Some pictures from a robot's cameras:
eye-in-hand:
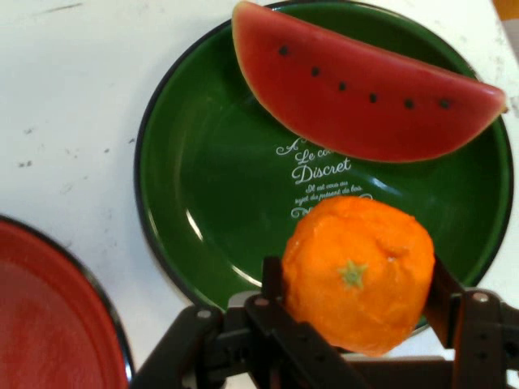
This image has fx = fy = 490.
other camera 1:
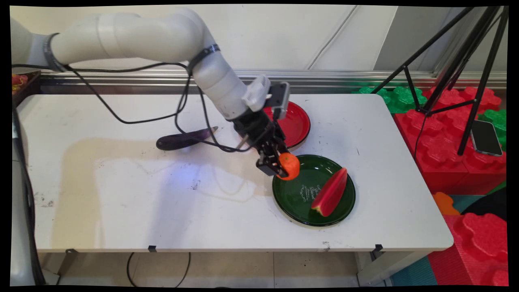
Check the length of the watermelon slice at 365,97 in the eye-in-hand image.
Around 13.7 centimeters.
